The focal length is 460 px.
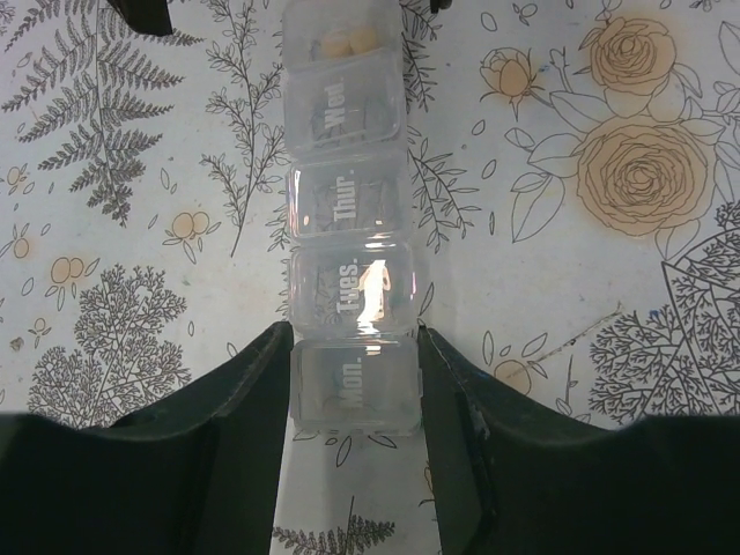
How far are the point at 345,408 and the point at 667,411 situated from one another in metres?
0.098

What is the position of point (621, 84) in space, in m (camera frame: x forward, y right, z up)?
(0.148, 0.086, 0.065)

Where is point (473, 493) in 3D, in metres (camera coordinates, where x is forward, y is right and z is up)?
(0.077, 0.019, -0.036)

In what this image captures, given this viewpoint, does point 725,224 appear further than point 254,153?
No

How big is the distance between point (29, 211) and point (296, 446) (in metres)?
0.156

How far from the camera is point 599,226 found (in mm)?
146

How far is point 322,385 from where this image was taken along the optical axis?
0.144 m

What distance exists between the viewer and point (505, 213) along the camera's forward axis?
0.500 feet

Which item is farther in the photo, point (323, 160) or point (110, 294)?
point (110, 294)

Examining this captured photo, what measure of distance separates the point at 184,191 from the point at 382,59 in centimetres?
9.1

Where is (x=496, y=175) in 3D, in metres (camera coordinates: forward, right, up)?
(0.154, 0.046, 0.036)

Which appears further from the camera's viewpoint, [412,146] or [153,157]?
[153,157]

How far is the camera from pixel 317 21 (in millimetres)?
168

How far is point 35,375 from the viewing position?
0.187 metres

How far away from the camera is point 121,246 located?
7.23 inches

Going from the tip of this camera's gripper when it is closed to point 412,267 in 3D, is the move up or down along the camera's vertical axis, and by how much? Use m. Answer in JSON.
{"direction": "up", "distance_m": 0.022}

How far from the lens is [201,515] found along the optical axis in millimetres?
65

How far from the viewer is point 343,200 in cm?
15.1

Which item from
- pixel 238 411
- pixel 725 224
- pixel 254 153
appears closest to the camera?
pixel 238 411

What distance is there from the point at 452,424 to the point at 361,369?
0.052 meters

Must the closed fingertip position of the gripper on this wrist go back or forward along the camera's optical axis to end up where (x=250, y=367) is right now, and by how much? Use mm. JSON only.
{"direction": "back", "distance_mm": 46}

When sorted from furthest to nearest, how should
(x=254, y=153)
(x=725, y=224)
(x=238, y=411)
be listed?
(x=254, y=153)
(x=725, y=224)
(x=238, y=411)

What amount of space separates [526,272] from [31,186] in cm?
20.9

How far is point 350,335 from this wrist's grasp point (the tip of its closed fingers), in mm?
6

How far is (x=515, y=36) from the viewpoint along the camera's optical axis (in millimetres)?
158

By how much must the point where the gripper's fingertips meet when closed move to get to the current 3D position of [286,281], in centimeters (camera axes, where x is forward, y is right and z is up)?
(1.7, -2.6, 1.8)

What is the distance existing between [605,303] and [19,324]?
9.01 inches
